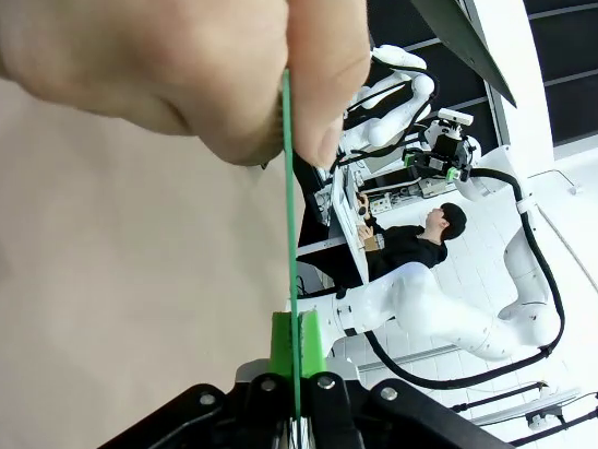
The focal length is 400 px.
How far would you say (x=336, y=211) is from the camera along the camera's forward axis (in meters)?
2.04

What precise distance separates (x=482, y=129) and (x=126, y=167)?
198.13 inches

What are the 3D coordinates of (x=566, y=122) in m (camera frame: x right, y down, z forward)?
(3.354, -1.281, 4.060)

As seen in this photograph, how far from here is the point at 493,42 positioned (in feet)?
12.51

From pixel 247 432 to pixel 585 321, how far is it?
131.34 inches

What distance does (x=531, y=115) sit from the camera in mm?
4111

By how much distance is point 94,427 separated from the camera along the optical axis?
23.7cm

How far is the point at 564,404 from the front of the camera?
833 mm

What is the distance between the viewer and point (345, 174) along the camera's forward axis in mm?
2557

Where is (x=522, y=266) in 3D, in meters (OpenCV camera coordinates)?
(0.561, 0.103, 0.885)

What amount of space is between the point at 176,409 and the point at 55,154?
0.27 metres

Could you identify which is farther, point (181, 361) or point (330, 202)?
point (330, 202)

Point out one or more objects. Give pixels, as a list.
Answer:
- PCB (291,233)

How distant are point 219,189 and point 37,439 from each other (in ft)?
1.36

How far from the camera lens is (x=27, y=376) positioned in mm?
201

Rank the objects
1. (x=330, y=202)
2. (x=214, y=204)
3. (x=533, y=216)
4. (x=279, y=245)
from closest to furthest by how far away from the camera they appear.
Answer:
(x=214, y=204), (x=279, y=245), (x=533, y=216), (x=330, y=202)

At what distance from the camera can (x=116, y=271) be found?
0.32 metres

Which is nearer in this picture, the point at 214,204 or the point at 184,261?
the point at 184,261
